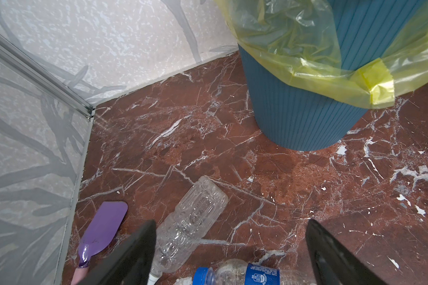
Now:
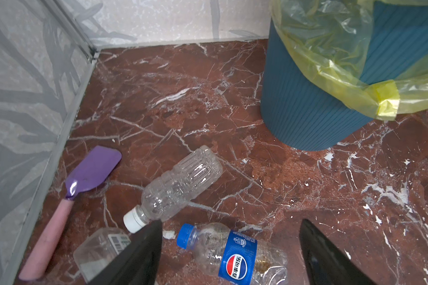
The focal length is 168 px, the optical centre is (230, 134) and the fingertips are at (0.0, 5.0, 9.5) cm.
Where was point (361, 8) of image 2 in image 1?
out of view
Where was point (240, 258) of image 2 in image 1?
out of view
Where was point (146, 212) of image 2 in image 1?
[156, 265]
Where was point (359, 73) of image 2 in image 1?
[338, 62]
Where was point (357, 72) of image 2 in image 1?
[336, 63]
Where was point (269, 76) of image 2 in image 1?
[252, 86]
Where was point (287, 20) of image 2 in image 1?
[242, 31]
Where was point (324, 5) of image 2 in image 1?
[271, 5]
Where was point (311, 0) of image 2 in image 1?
[257, 4]
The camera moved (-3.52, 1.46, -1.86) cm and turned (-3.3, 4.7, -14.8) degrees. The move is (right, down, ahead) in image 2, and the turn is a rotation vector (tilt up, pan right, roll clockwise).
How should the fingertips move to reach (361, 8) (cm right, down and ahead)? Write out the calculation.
Same point in image 1: out of view, so can't triangulate
Estimated depth ≈ 12.2 cm
Right of the camera ≈ 9.6 cm
Down from the camera ≈ -8.6 cm
Offset = (right, down, depth) - fingertips = (9.6, -8.6, 12.2) - (0.0, 5.0, 9.5) = (9.6, -13.6, 2.7) cm
Between the fingers? no
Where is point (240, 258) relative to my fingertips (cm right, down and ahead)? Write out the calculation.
Same point in image 1: out of view, so can't triangulate
Estimated depth ≈ 21.7 cm
Right of the camera ≈ 1.4 cm
Down from the camera ≈ 15.1 cm
Offset = (right, down, depth) - fingertips = (1.4, 15.1, 21.7) - (0.0, 5.0, 9.5) = (1.4, 10.1, 12.2) cm
Between the fingers? no
